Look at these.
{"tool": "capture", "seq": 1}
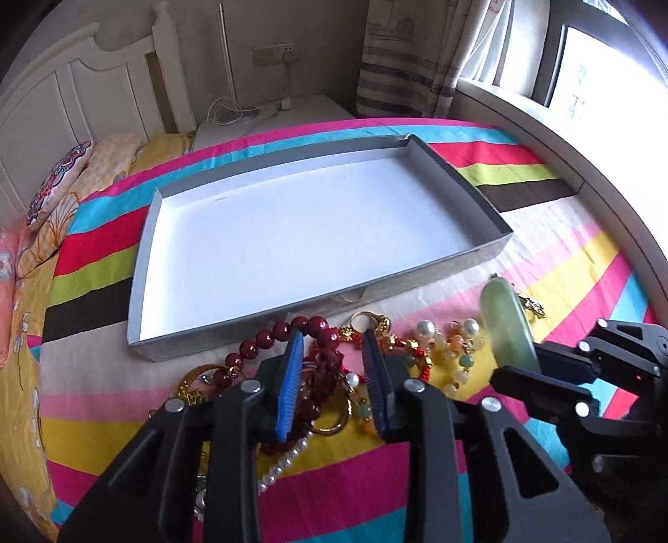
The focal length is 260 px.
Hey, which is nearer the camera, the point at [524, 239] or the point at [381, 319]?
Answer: The point at [381, 319].
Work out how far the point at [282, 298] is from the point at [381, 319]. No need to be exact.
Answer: 0.07 m.
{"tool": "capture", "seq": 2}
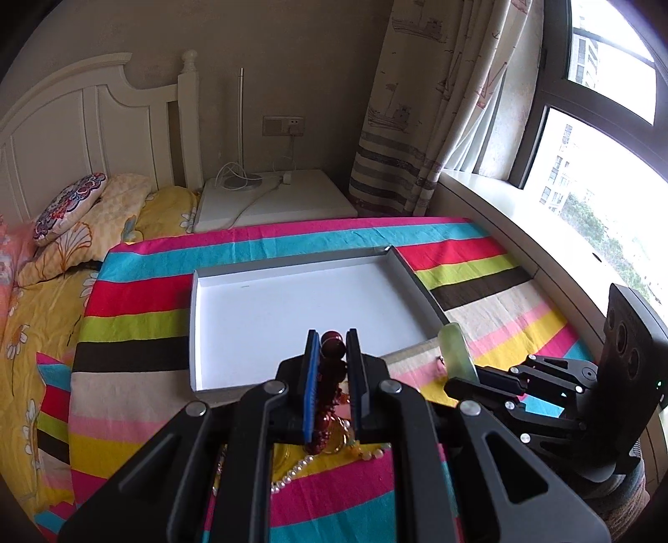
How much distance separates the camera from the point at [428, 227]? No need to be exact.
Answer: 0.52 m.
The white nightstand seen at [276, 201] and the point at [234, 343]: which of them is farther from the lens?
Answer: The white nightstand seen at [276, 201].
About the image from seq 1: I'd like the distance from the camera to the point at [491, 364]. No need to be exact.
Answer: 0.14 m.
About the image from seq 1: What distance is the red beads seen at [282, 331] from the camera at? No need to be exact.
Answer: 0.14 m.
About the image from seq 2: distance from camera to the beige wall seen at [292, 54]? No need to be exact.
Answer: 0.71 m.
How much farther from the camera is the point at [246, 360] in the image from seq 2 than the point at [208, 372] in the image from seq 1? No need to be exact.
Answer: 0.12 m.
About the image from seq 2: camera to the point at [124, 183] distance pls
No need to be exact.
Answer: 0.68 m.
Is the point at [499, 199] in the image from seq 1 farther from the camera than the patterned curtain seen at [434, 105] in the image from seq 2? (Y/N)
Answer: N.
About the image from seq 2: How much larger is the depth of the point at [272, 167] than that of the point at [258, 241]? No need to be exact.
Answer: 0.61 m.
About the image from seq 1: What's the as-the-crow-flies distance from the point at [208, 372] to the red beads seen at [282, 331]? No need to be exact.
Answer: 0.06 m.
